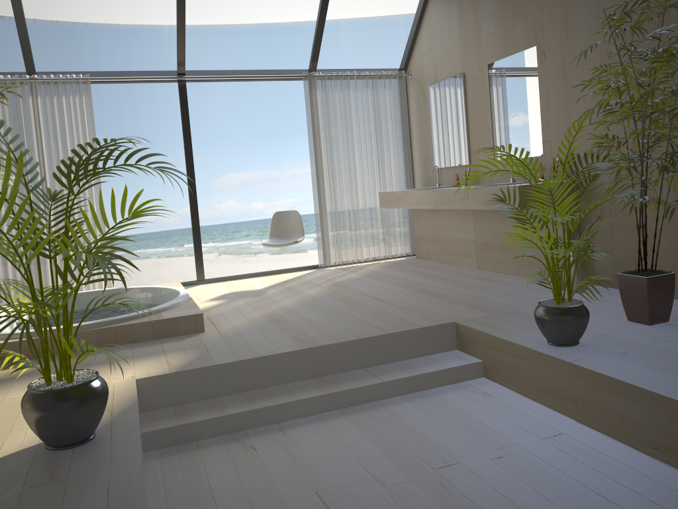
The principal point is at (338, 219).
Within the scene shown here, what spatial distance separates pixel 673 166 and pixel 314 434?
2.36m

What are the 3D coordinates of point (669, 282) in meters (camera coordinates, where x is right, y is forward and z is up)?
(1.76, 3.11, -0.34)

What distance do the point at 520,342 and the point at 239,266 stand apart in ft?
45.4

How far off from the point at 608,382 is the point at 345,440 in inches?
45.3

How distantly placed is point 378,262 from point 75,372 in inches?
175

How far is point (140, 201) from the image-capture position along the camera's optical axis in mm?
15476

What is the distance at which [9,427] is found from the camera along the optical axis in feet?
7.90

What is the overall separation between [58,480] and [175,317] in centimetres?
188

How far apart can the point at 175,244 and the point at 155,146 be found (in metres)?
2.67

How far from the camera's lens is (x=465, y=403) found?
2945mm

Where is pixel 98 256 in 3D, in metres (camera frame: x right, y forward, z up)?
(-0.81, 1.98, -0.13)

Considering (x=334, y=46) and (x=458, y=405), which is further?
(x=334, y=46)

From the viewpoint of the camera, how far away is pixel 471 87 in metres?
5.50

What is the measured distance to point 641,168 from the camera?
9.93 ft

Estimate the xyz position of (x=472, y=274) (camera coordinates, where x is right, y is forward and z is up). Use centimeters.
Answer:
(118, 518, -49)

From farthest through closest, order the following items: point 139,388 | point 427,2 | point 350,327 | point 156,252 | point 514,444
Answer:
point 156,252, point 427,2, point 350,327, point 139,388, point 514,444

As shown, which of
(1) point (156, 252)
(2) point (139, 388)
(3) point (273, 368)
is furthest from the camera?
(1) point (156, 252)

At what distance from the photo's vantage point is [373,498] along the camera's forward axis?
2128 millimetres

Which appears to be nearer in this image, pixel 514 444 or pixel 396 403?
pixel 514 444

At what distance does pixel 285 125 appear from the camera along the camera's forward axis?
1638 cm

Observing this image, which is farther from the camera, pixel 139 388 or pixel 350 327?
pixel 350 327

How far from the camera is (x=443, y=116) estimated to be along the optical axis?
19.6 ft

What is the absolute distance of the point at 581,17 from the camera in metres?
4.15
